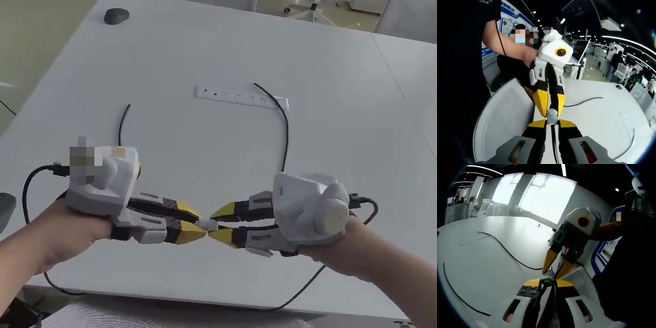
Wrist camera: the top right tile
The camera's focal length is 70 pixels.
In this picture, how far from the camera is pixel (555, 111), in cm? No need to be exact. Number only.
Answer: 12
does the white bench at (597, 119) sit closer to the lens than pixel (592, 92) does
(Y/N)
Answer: Y
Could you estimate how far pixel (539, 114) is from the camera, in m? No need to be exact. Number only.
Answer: 0.33
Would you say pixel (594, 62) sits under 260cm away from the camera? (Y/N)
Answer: N
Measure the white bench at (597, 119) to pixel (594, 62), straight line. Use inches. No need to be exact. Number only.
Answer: 183
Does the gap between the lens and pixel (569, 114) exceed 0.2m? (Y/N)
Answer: Y
